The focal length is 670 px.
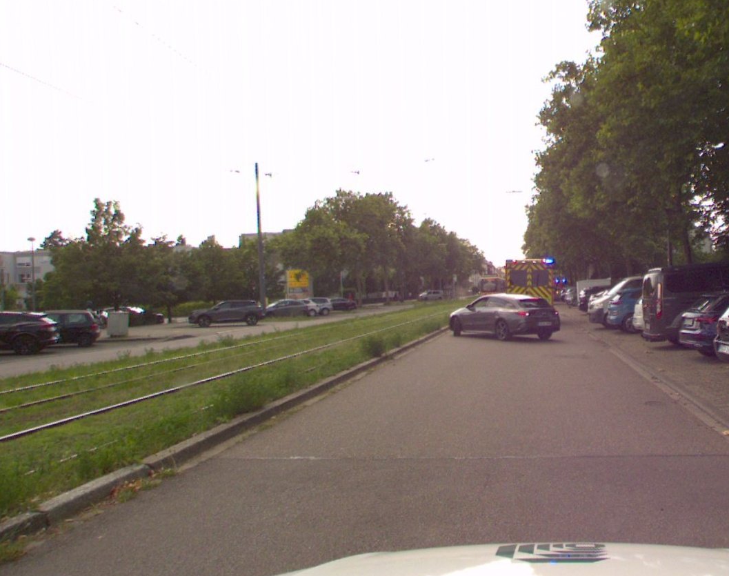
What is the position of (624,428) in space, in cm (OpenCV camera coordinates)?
(288, 154, 696)

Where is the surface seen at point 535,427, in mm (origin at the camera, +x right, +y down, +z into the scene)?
(1945, 1553, 7282)

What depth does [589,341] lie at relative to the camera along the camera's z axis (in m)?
19.2

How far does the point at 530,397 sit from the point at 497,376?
7.52 feet

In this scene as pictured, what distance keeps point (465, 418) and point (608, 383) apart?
3.67m

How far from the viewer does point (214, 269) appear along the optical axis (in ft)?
195

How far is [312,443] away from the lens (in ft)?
23.5

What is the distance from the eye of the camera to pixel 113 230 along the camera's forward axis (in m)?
48.5

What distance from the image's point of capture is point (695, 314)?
12324 millimetres

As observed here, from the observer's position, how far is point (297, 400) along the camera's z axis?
32.0 ft

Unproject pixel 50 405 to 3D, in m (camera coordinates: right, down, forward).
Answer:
(-4.30, 1.69, 11.30)

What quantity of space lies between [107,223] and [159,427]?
43617 mm

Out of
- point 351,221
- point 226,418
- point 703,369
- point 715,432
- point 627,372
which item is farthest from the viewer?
point 351,221

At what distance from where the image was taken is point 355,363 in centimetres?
1369

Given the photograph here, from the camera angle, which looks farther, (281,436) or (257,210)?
(257,210)

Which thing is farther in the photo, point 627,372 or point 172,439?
point 627,372

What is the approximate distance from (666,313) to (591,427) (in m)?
9.11

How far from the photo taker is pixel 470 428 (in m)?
7.40

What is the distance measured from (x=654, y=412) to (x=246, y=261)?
201ft

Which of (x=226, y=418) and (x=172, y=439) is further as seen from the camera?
(x=226, y=418)

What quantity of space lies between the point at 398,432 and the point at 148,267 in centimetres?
4205

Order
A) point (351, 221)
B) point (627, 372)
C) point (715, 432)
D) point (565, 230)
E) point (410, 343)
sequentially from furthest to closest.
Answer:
point (351, 221), point (565, 230), point (410, 343), point (627, 372), point (715, 432)

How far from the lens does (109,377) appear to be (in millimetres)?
14873
